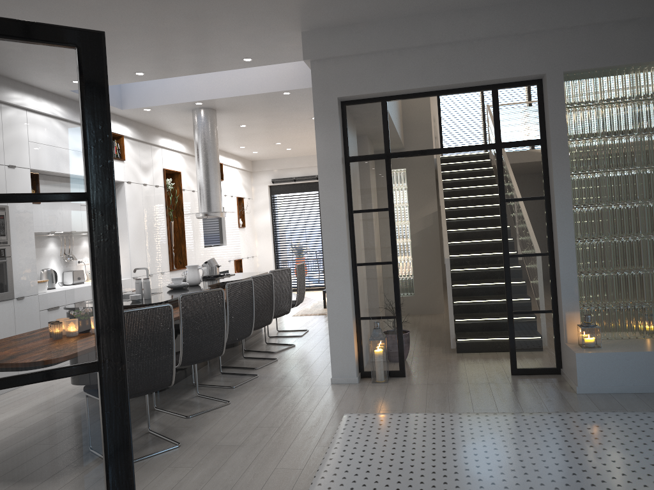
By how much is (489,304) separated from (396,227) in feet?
9.38

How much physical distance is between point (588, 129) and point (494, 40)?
115 centimetres

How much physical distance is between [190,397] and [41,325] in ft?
12.7

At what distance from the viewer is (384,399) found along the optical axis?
15.6ft

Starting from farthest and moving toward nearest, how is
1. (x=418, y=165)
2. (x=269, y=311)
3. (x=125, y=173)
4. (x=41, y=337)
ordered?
(x=418, y=165) → (x=125, y=173) → (x=269, y=311) → (x=41, y=337)

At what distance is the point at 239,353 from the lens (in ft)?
23.3

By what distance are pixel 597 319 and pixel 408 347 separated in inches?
75.0

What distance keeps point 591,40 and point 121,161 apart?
639 cm

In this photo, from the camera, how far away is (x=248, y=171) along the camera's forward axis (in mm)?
14025

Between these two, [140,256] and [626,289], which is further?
[140,256]

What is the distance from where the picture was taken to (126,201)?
8.43m

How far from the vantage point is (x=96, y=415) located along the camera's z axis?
165 cm

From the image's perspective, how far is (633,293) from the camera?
16.2 feet

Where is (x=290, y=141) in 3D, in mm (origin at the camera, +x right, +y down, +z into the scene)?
(-745, -1823, 11687)

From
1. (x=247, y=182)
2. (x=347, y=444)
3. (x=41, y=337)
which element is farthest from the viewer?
(x=247, y=182)

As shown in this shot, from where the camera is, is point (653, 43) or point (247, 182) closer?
point (653, 43)

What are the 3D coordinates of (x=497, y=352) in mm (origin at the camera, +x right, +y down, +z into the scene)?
(1860, 1338, 6187)

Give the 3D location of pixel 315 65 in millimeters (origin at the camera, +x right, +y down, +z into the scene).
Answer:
(-106, -1566, 5374)

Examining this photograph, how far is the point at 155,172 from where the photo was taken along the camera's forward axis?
30.7 ft

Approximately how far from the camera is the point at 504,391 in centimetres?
477

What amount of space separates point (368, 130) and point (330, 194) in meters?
0.74

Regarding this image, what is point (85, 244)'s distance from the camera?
1657 millimetres

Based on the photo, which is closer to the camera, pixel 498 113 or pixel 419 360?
pixel 498 113
